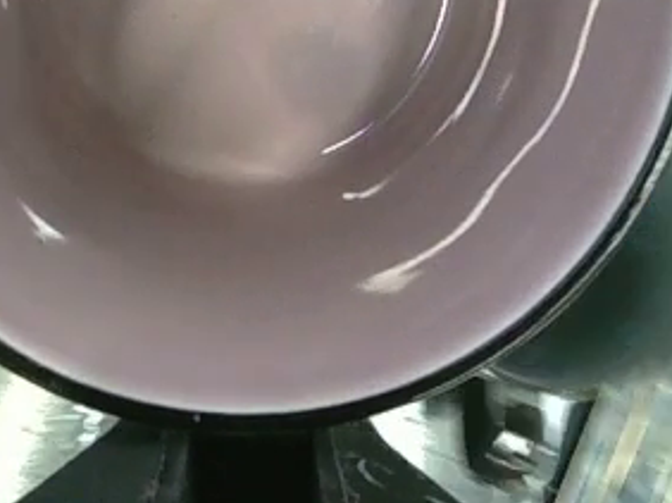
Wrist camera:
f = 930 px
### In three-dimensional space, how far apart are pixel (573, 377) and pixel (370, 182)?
~168 mm

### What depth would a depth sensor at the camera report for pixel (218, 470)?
~113 mm

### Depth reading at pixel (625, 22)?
~97 mm

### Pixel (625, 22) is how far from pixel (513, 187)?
~21 mm

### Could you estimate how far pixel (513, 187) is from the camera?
~107 mm

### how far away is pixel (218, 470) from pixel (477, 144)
~51 mm

